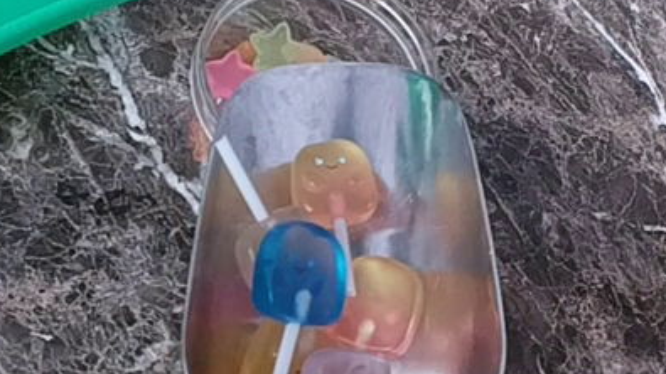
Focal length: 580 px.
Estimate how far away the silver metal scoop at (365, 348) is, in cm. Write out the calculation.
True size ≈ 5.6 cm
Opposite edges: (184, 348), (503, 348)
Apparent size = 503 − 184 = 319 px
Distance from the camera = focal length × true size / apparent size = 580 × 5.6 / 319 = 10.2 cm
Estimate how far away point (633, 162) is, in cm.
30.0
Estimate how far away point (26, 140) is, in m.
0.204
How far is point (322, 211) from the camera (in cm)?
11.4
